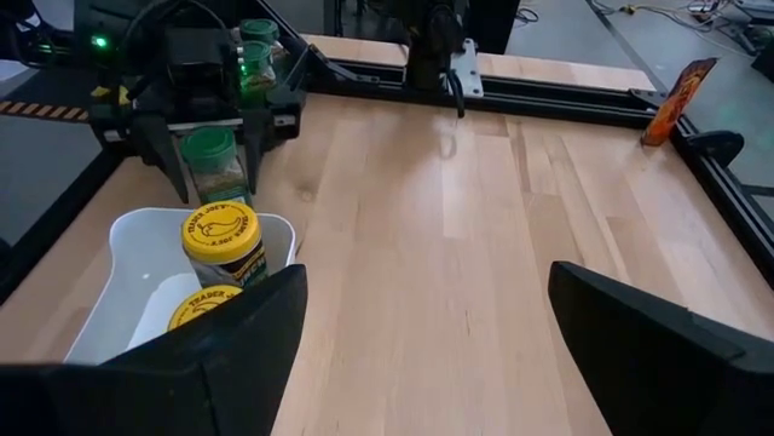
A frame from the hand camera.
Looking at this frame, how far are the fingertips from the yellow-capped spice jar at [221, 228]?
A) 7.3 in B) 2.2 in C) 1.2 in D) 4.0 in
A
Along the approach vector, what's the offset from the TCP to the small green-capped spice jar at [208, 147]?
A) 8.2 in B) 4.0 in C) 2.8 in D) 5.7 in
A
Lateral shift needed to align the end effector with the small green-capped spice jar at [208, 147]?
A) 5.8 in to the right B) 5.8 in to the left
B
